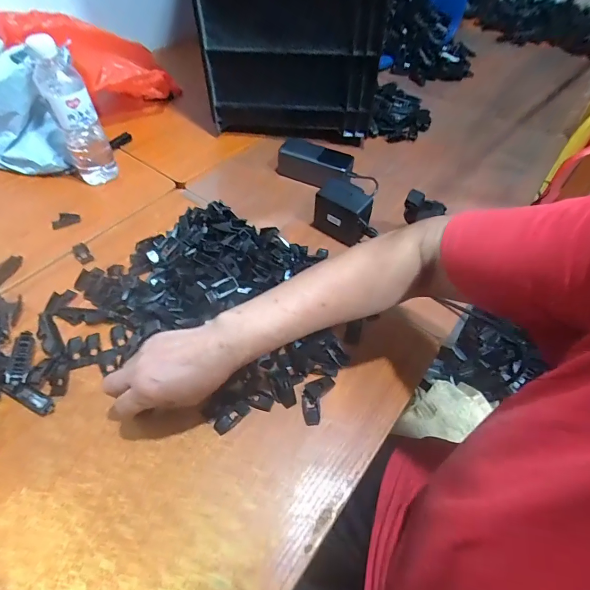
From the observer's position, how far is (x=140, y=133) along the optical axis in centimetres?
75.2

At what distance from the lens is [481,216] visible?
0.331 metres

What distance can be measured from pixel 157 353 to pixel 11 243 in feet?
1.235

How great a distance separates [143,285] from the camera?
19.82 inches

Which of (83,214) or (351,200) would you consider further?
(83,214)

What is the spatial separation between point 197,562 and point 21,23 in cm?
94.9

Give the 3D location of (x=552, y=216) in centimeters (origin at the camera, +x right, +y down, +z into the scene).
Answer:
(18.5, -5.7, 27.3)

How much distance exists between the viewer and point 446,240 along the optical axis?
13.29 inches

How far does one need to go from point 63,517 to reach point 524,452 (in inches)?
15.77

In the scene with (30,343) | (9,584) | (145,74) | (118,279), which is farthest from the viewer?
(145,74)

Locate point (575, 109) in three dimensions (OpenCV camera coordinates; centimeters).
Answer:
(88.5, -58.5, 119.8)

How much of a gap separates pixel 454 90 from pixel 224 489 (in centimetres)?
114.7

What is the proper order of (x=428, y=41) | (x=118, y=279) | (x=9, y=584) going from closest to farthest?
1. (x=9, y=584)
2. (x=118, y=279)
3. (x=428, y=41)

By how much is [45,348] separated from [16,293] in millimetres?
117

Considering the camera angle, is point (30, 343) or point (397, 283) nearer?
point (397, 283)

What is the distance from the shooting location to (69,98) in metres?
0.555

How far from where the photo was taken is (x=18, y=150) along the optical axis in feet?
2.079

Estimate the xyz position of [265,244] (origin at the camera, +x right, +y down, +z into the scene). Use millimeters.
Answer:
(-43, -73, 548)

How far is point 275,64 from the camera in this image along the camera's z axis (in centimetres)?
71.4

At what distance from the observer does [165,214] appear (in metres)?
0.626

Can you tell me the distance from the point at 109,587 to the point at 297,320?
283 mm

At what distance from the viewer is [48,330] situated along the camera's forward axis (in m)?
0.466

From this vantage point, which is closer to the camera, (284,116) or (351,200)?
(351,200)
